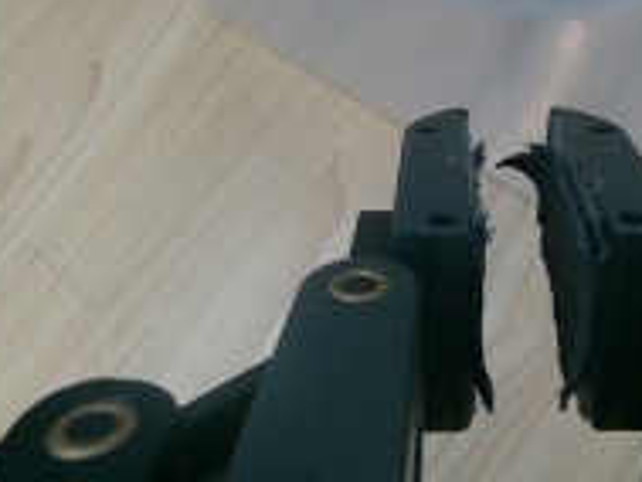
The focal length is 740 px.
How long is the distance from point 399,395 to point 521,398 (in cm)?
10.6

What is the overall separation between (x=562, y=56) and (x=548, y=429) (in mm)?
94

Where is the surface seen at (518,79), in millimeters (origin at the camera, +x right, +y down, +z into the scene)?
(52, -42, 186)

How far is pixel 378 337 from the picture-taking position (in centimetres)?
7.1

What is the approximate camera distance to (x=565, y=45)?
0.183 m

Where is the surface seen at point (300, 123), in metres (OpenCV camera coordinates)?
(-0.005, -0.033, 0.209)

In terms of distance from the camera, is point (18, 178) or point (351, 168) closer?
point (351, 168)

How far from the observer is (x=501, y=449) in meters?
0.158

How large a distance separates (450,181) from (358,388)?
38 mm

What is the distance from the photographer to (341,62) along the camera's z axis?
210 millimetres

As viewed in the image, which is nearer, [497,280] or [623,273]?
[623,273]

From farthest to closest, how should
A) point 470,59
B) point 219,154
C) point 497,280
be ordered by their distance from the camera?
point 219,154 → point 470,59 → point 497,280

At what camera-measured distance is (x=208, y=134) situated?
221 mm

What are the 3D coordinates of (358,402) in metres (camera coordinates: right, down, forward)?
(0.003, 0.013, 0.063)

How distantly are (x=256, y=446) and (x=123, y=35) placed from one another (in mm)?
214

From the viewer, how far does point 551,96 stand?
18.1 centimetres

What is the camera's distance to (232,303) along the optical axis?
7.79 inches

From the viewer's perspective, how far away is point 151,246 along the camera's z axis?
0.704ft

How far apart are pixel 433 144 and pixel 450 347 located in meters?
0.035

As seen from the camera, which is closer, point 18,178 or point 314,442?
point 314,442

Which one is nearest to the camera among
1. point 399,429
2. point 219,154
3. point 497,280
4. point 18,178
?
point 399,429

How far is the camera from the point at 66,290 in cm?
22.1

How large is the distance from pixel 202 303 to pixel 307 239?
3.2cm
